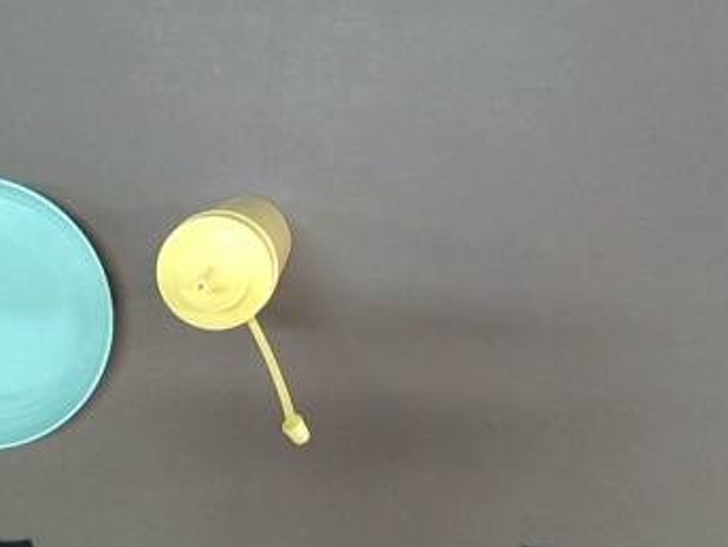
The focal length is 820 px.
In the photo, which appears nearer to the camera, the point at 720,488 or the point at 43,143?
the point at 43,143

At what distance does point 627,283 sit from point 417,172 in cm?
17.3

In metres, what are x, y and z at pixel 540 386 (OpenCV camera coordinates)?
(0.130, 0.084, 0.612)

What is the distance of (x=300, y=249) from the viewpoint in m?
0.594

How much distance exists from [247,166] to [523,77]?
20.6 cm

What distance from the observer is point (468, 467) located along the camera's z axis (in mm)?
618

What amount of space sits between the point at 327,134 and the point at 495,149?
4.72 inches

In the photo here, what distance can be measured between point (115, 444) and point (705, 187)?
1.548ft

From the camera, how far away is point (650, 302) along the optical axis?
60.6 centimetres

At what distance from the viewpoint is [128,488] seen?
0.615 meters

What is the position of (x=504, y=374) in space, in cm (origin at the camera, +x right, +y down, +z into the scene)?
(10.3, 7.4, 61.0)

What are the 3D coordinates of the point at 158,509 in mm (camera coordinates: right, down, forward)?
(-156, 179, 618)

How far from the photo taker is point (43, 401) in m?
0.591

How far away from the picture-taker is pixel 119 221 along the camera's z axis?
1.931ft

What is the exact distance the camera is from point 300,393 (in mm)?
608

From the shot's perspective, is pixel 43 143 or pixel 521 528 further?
pixel 521 528

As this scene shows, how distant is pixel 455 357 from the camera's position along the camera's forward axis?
60.7 cm

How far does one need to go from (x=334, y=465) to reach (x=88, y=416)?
18.7 cm

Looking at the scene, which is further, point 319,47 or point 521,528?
point 521,528

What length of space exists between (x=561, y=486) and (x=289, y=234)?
27.8 cm

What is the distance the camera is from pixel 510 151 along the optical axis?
58.9cm
